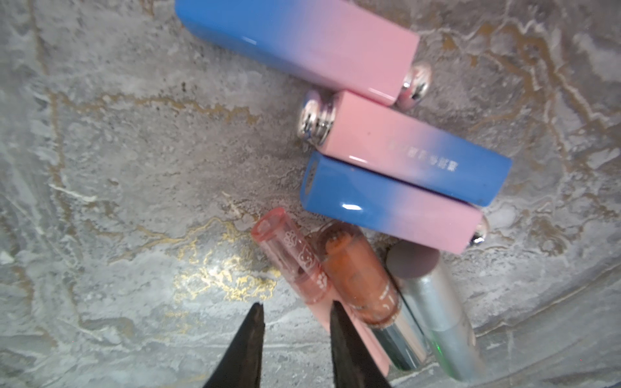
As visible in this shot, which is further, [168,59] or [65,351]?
[65,351]

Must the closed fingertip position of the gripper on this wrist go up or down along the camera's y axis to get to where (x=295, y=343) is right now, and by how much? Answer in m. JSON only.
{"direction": "down", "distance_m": 0.030}

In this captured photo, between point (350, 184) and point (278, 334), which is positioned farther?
point (278, 334)

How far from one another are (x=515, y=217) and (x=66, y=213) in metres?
0.21

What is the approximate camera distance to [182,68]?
0.08 metres

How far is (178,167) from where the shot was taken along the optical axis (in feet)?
0.29

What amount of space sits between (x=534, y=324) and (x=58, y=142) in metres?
0.26

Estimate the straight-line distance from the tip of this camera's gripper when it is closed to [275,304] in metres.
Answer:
0.02

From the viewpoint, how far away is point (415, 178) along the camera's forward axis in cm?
7.8

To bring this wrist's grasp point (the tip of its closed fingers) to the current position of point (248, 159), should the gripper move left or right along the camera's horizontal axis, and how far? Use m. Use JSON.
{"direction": "left", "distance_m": 0.021}

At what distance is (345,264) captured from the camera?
0.09m

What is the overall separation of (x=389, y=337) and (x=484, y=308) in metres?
0.07

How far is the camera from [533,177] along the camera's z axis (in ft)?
0.34

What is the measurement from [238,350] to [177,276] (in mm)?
54

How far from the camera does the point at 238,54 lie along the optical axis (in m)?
0.08

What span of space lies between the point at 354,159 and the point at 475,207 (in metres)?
0.06

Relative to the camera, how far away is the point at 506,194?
10.6 cm

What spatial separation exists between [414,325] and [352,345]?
0.184ft

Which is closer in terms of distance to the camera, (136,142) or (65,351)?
(136,142)

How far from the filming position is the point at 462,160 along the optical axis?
0.08 meters

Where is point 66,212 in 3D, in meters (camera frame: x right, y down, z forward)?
(-0.097, 0.008, 0.091)

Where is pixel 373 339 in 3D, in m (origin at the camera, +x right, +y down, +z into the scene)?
(0.036, 0.065, 0.103)

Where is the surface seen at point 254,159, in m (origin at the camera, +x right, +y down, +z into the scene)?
(-0.018, -0.012, 0.091)

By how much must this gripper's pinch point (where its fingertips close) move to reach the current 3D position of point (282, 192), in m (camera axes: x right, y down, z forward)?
(-0.007, -0.050, 0.001)

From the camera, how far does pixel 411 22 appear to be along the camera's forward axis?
0.263ft
